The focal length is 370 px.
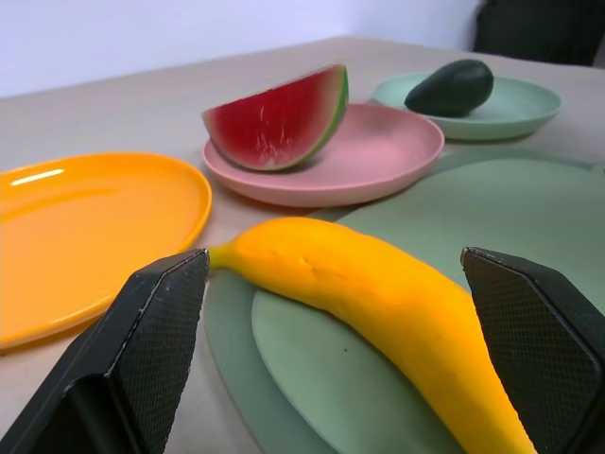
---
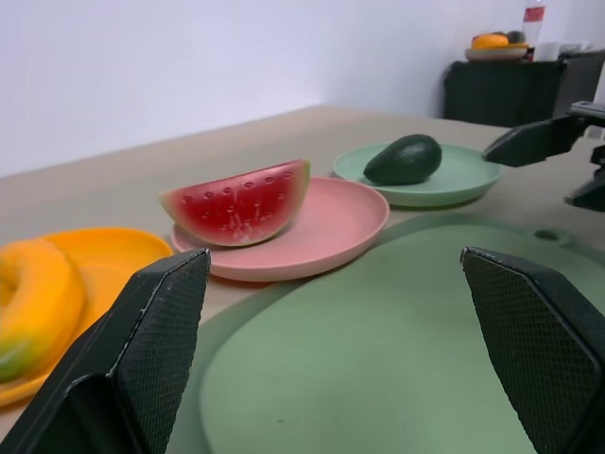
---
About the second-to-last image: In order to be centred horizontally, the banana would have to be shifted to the left.
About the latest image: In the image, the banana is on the left.
